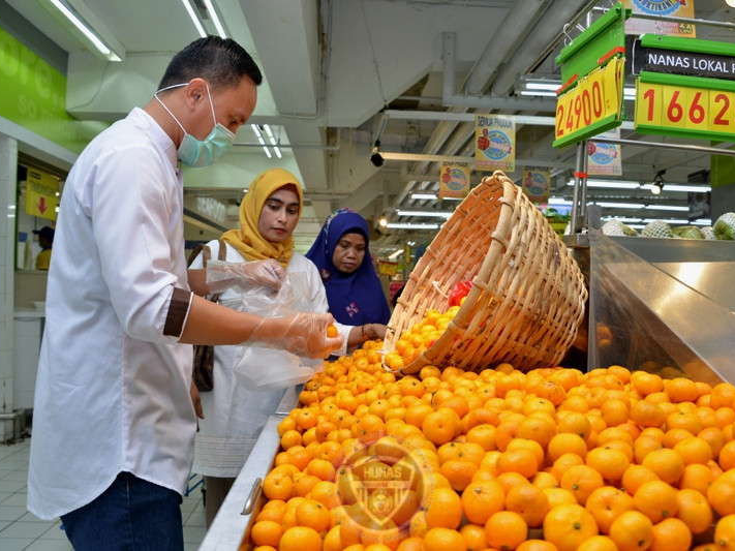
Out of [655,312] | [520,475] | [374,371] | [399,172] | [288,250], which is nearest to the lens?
[520,475]

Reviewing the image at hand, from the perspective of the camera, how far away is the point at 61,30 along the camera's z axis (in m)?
6.57

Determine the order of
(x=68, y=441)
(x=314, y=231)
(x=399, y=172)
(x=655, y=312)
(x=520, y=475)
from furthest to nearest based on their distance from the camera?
1. (x=314, y=231)
2. (x=399, y=172)
3. (x=655, y=312)
4. (x=68, y=441)
5. (x=520, y=475)

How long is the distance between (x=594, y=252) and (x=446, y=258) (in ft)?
2.31

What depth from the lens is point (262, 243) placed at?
2.50 metres

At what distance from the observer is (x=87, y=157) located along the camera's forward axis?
1366 millimetres

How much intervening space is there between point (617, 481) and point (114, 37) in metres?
7.45

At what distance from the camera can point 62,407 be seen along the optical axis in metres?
1.40

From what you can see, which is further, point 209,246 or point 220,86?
point 209,246

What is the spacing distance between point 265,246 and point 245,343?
1.15 m

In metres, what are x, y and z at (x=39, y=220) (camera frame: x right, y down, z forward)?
(-4.82, -0.81, 8.06)

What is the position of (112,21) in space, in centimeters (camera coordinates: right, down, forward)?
(-296, -295, 634)

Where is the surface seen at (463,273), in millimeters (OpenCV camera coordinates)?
(463, -10, 2582)

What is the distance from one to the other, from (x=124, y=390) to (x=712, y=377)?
1.55 meters

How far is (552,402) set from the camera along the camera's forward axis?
1.41 meters

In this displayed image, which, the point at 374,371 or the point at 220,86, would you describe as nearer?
the point at 220,86

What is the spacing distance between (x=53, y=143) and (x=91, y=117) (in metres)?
0.79

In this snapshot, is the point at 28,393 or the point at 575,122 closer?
the point at 575,122

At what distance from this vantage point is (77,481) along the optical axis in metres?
1.37

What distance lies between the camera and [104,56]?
691cm

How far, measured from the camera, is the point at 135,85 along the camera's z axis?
23.6ft

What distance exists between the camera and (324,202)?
13.9 meters

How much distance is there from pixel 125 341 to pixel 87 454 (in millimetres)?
295
